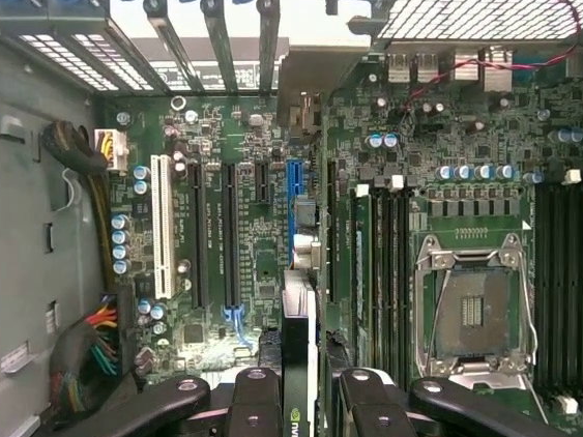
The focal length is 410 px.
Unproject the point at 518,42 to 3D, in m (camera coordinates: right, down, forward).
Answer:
(0.128, -0.099, 0.231)

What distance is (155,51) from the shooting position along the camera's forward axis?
0.584 feet

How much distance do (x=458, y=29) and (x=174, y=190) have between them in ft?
0.604

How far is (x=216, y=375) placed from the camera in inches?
10.13

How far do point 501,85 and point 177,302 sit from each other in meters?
0.234

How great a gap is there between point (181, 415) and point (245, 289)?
17.0 centimetres

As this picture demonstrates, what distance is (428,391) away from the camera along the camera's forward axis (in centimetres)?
9.9

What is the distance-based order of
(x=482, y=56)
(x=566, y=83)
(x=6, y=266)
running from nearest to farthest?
(x=6, y=266) → (x=482, y=56) → (x=566, y=83)

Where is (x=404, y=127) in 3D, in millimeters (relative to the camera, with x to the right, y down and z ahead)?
(72, -58, 262)

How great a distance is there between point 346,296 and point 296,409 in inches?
5.47

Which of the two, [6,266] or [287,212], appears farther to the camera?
[287,212]

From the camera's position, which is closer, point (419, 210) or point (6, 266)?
point (6, 266)

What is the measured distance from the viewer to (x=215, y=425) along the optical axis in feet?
0.306

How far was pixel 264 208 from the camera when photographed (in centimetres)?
25.8

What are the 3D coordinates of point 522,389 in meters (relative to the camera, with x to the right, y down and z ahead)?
(0.154, 0.114, 0.273)

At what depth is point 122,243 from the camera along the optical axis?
0.815ft

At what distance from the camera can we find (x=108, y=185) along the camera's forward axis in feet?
0.811

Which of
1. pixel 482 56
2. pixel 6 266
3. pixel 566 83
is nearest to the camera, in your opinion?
pixel 6 266

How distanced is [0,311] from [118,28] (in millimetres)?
119

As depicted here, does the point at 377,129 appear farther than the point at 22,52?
Yes

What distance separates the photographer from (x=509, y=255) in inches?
10.49

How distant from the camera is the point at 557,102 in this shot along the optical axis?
0.271 meters

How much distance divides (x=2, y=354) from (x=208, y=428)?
114 mm
